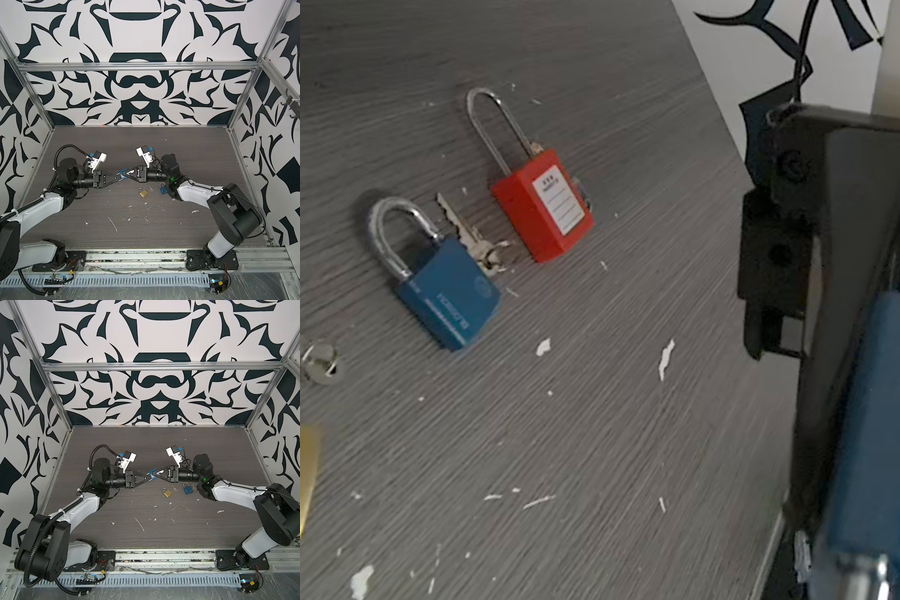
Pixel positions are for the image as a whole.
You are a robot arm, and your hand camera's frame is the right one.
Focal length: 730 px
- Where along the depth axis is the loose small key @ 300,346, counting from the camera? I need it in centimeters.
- About 30.1 cm.
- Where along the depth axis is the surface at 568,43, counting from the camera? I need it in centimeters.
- About 50.9 cm.
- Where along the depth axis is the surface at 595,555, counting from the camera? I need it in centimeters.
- About 38.2 cm.
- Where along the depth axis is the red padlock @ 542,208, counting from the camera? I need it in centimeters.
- About 39.9 cm.
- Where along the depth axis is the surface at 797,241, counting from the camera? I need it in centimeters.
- About 16.8 cm.
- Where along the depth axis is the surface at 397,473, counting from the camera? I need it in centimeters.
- About 31.4 cm.
